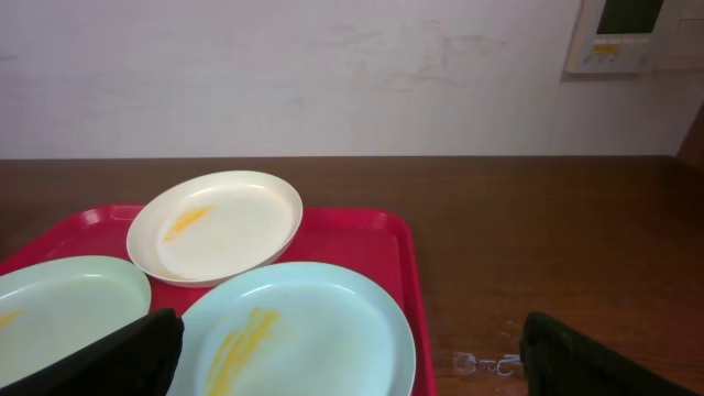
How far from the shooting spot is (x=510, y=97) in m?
0.574

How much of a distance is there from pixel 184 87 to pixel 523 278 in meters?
0.551

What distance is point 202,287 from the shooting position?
338 mm

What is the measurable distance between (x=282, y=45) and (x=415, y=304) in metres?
0.427

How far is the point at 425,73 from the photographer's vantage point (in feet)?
1.829

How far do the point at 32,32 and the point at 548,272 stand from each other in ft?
2.524

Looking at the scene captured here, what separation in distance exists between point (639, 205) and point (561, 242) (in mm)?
171

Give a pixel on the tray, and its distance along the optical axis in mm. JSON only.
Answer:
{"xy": [369, 248], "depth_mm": 394}

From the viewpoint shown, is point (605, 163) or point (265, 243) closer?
point (265, 243)

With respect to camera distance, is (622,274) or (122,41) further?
(122,41)

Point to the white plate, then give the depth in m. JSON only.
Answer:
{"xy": [215, 226], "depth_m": 0.411}

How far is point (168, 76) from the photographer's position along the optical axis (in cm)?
56.1

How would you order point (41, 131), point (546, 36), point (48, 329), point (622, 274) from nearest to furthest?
point (48, 329), point (622, 274), point (546, 36), point (41, 131)

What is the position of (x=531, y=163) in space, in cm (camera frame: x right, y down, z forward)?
(30.7, -5.6, 59.7)

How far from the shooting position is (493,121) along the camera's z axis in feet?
1.953

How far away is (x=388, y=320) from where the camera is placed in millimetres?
288

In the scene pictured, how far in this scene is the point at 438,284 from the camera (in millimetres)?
347

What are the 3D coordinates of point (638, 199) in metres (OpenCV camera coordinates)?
(0.399, 0.004, 0.486)

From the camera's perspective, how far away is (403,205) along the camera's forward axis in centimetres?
47.9
